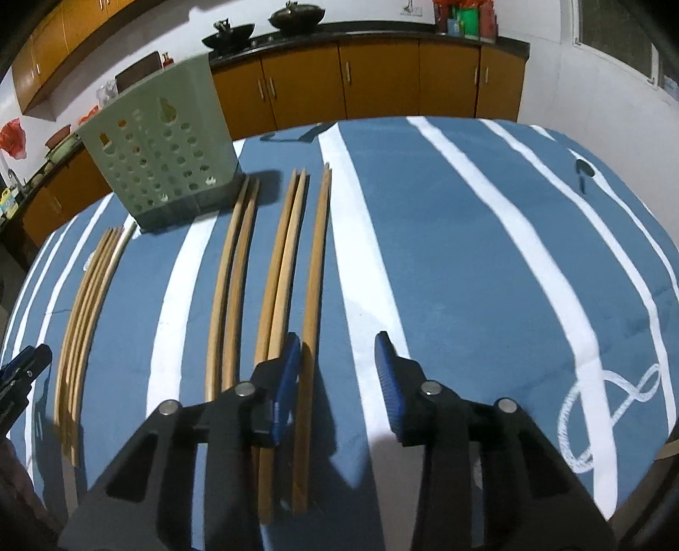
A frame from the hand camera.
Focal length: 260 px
distance from the pale green perforated utensil holder at x=161, y=169 to pixel x=464, y=318 is roughly 26.3 centimetres
Pixel x=189, y=337 appears at a camera distance of 14.6 centimetres.
The z-distance from the camera to pixel x=464, y=318 is 13.6 centimetres.
